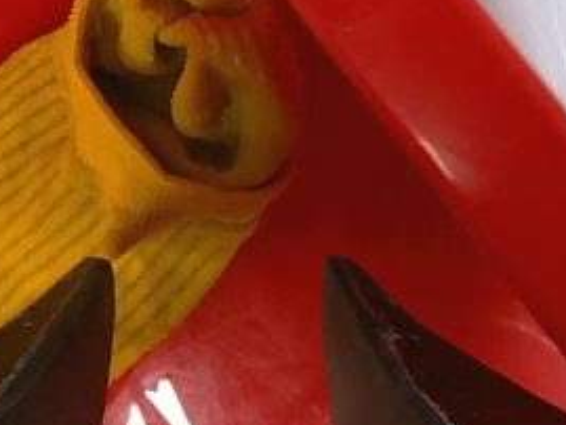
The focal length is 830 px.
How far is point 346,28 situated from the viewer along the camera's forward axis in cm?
8.3

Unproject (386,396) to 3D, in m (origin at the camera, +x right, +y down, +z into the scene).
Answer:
(0.011, 0.020, 0.091)

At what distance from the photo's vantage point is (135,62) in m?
0.146

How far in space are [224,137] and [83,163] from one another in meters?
0.027

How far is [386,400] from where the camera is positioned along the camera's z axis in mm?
91

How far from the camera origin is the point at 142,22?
0.142 m

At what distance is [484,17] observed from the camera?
0.080 metres

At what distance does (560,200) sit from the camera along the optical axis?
81 millimetres

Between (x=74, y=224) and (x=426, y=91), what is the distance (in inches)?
3.72

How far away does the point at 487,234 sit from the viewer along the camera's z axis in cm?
8.3

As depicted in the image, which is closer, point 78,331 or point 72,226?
point 78,331

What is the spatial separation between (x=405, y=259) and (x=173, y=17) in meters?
0.061

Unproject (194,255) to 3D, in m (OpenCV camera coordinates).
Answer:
(-0.017, 0.008, 0.160)

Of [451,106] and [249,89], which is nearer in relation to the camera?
[451,106]

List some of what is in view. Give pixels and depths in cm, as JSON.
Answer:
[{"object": "glossy red tray", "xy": [470, 154], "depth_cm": 8.2}]

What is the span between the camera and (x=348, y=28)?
0.083 meters

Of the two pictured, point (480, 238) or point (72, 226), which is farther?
point (72, 226)

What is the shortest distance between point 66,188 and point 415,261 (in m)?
0.067
